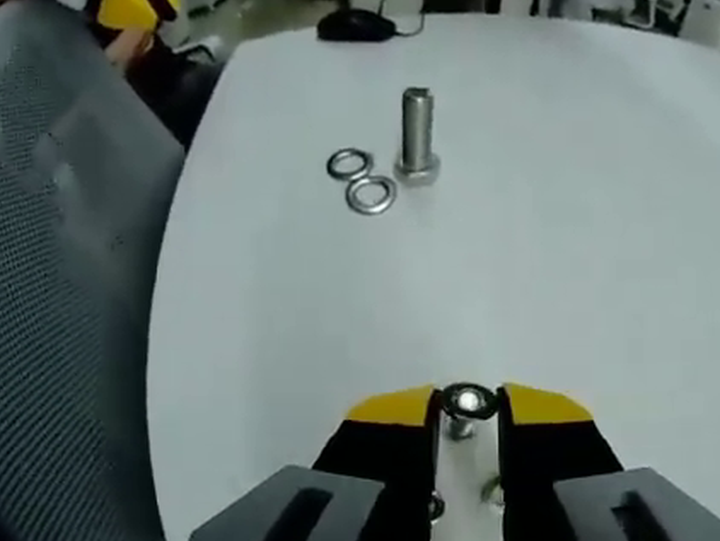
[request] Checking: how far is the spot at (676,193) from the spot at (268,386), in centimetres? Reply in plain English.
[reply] The spot at (268,386) lies at a distance from the spot at (676,193) of about 33.6cm.
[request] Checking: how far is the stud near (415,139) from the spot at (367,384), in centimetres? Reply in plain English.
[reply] The spot at (367,384) lies at a distance from the stud near (415,139) of about 15.0cm.
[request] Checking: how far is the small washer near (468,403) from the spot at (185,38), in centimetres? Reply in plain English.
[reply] The spot at (185,38) lies at a distance from the small washer near (468,403) of about 356.1cm.
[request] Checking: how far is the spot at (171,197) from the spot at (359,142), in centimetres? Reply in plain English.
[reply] The spot at (359,142) lies at a distance from the spot at (171,197) of about 17.5cm.
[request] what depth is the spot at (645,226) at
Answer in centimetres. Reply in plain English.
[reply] The depth of the spot at (645,226) is 20.0cm.
